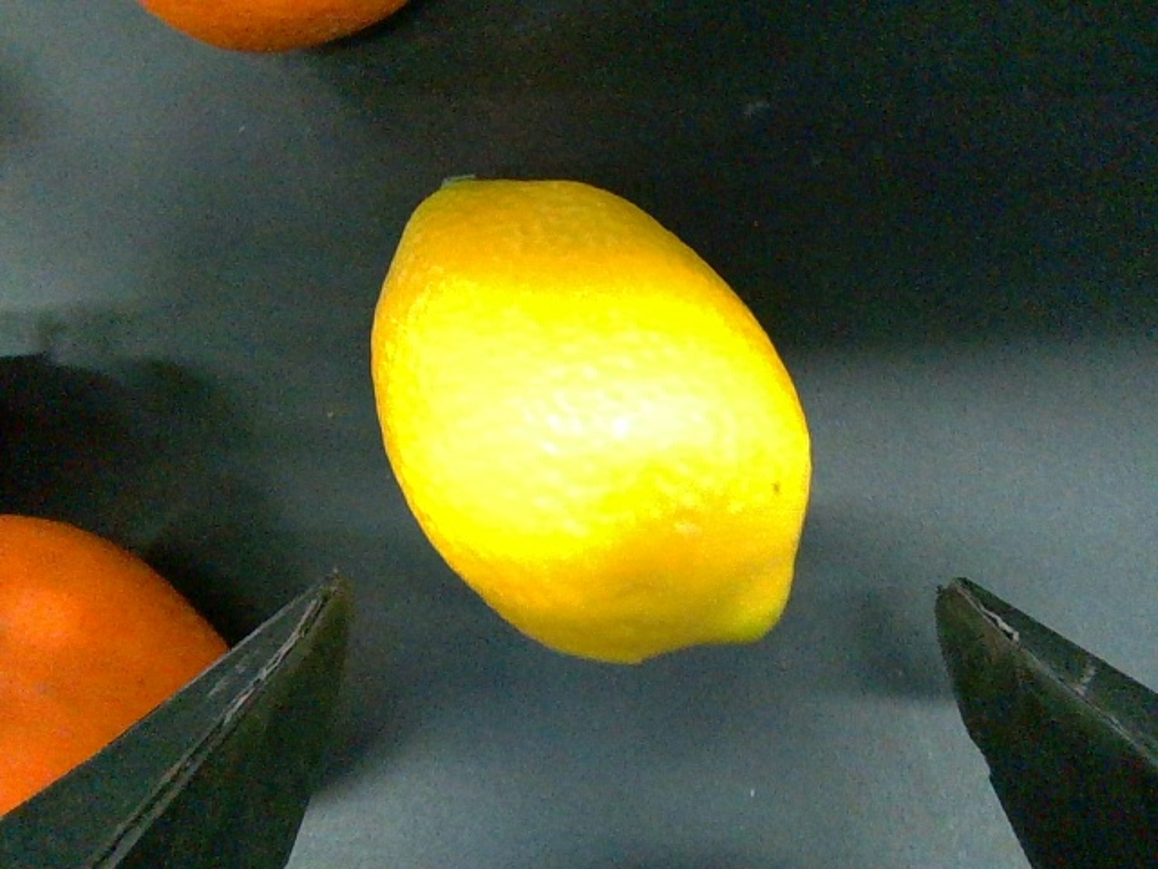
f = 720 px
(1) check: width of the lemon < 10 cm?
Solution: yes
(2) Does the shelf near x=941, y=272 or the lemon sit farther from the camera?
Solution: the shelf
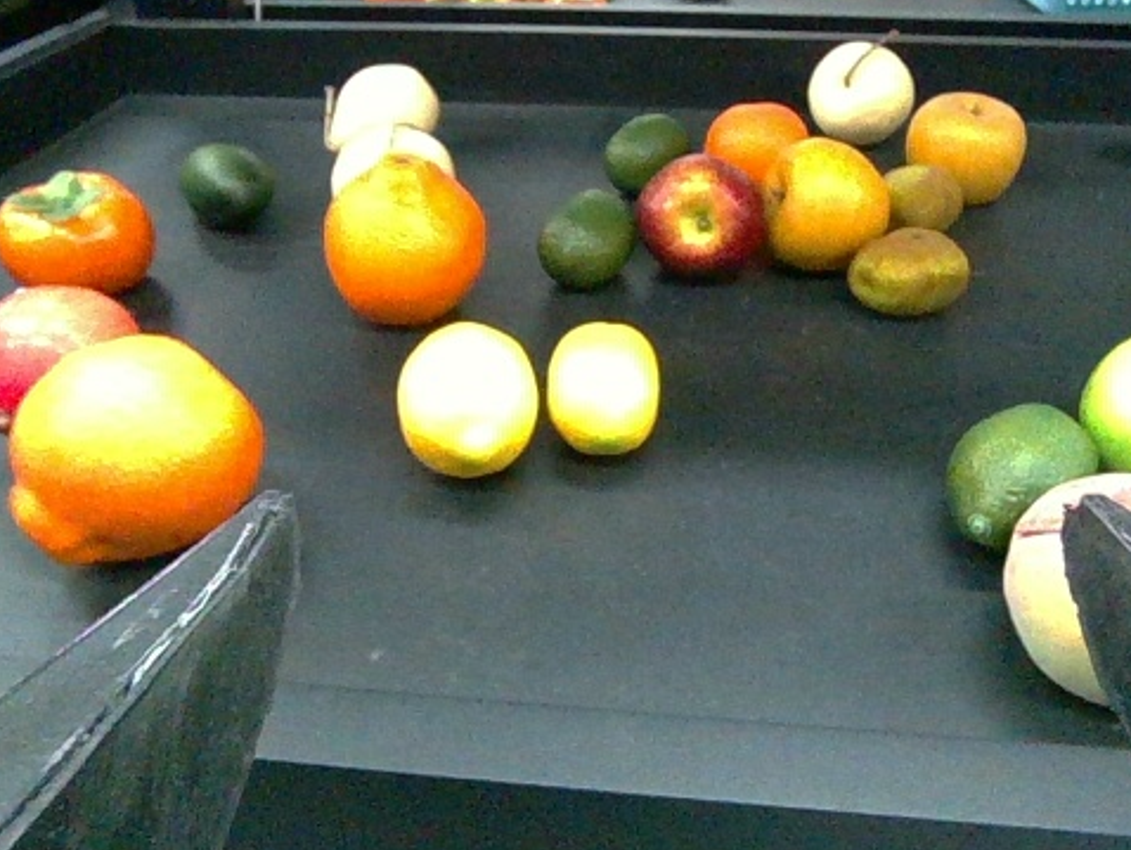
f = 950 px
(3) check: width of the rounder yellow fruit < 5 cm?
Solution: no
